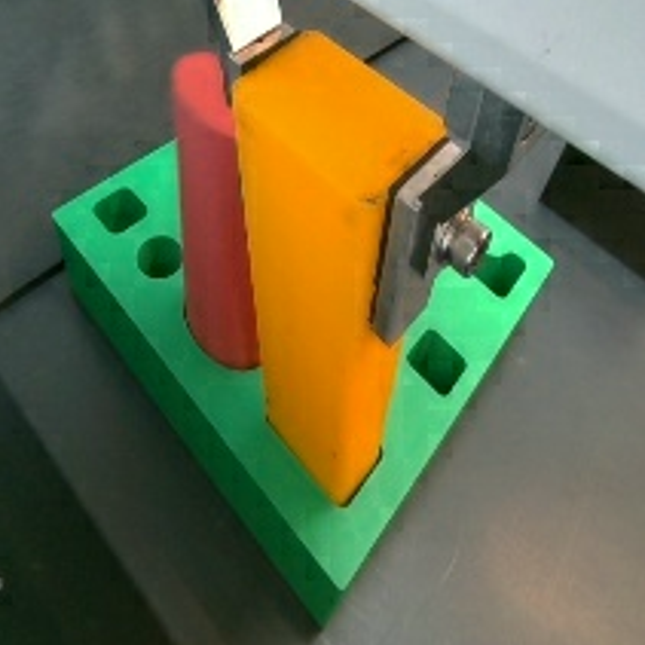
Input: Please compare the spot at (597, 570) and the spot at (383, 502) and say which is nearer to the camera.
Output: The spot at (383, 502).
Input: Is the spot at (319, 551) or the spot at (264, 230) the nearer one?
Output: Closer: the spot at (264, 230)
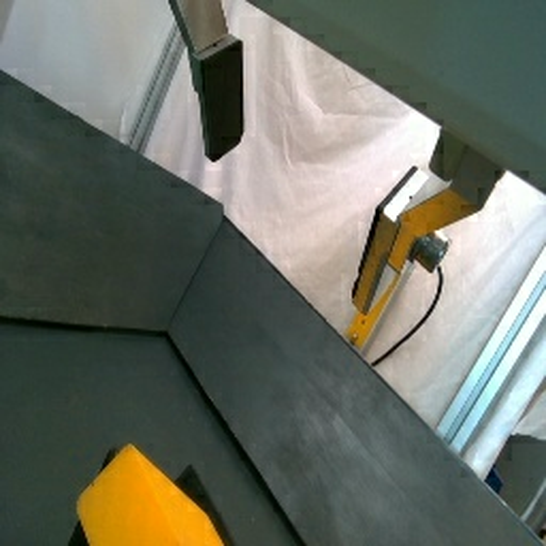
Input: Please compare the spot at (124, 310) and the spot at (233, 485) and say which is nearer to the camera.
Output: The spot at (233, 485).
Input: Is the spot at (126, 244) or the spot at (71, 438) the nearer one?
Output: Closer: the spot at (71, 438)
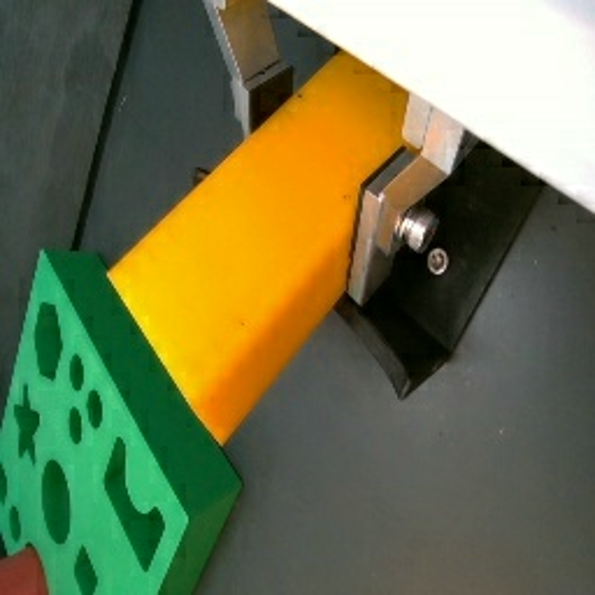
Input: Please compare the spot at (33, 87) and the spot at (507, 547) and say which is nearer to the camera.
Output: The spot at (507, 547).
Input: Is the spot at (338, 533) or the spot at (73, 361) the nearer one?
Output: Closer: the spot at (338, 533)
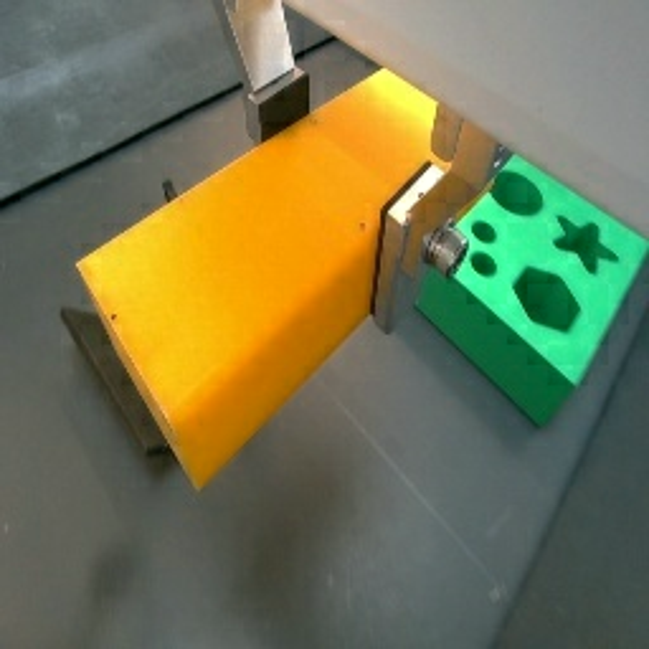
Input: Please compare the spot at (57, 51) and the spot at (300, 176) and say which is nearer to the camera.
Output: The spot at (300, 176).
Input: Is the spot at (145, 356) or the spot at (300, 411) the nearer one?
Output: Closer: the spot at (145, 356)
